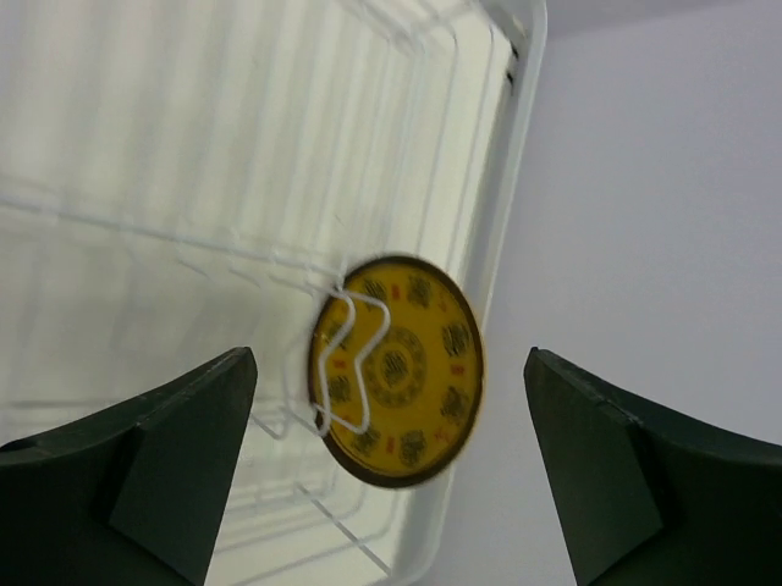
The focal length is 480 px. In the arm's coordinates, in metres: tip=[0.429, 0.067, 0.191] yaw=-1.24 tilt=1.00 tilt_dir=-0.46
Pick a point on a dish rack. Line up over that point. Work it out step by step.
Dish rack: at (208, 155)
Spot straight below the gripper: (148, 281)
Gap right in the image ~ 0.042 m
Gap up in the image ~ 0.071 m
Image right, in the arm's axes = (cos(yaw), sin(yaw)) = (cos(-1.24), sin(-1.24)) = (0.325, -0.946)
Image up, in the arm's axes = (-sin(yaw), cos(yaw)) = (0.946, 0.325)
Move = gap right * image right + gap up * image up = 0.042 * (0.325, -0.946) + 0.071 * (0.946, 0.325) = (0.081, -0.017) m
New position = tip + move = (0.429, 0.067) + (0.081, -0.017) = (0.510, 0.050) m
Length of the move = sqrt(0.081**2 + (-0.017)**2) = 0.083 m
Lined up already (within 0.02 m)? 0.083 >= 0.02, so no
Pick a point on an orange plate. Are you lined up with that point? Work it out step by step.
Orange plate: at (422, 371)
Spot straight below the gripper: (148, 281)
Gap right in the image ~ 0.126 m
Gap up in the image ~ -0.067 m
Image right, in the arm's axes = (cos(yaw), sin(yaw)) = (cos(-1.24), sin(-1.24)) = (0.325, -0.946)
Image up, in the arm's axes = (-sin(yaw), cos(yaw)) = (0.946, 0.325)
Move = gap right * image right + gap up * image up = 0.126 * (0.325, -0.946) + (-0.067) * (0.946, 0.325) = (-0.022, -0.141) m
New position = tip + move = (0.429, 0.067) + (-0.022, -0.141) = (0.407, -0.074) m
Length of the move = sqrt((-0.022)**2 + (-0.141)**2) = 0.143 m
Lined up (within 0.02 m)? 0.143 >= 0.02, so no
